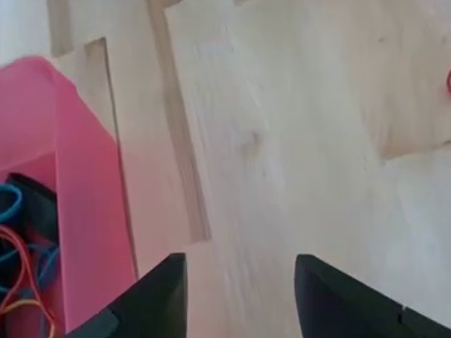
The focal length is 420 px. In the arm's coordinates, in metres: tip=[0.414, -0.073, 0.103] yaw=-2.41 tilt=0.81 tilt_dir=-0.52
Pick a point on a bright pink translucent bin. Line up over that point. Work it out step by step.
Bright pink translucent bin: pixel (12, 124)
Going straight down, the gripper lands at: (290, 316)
Gap right in the image: about -0.142 m
Gap up in the image: about 0.107 m
Image right, in the arm's axes = (cos(yaw), sin(yaw)) = (cos(-2.41), sin(-2.41)) = (-0.744, -0.668)
Image up, in the arm's axes = (-sin(yaw), cos(yaw)) = (0.668, -0.744)
Move = gap right * image right + gap up * image up = -0.142 * (-0.744, -0.668) + 0.107 * (0.668, -0.744) = (0.177, 0.015) m
Goal = tip + move = (0.414, -0.073) + (0.177, 0.015) = (0.591, -0.058) m
Length of the move = sqrt(0.177^2 + 0.015^2) = 0.178 m
Already lined up (within 0.02 m)? 0.178 >= 0.02, so no
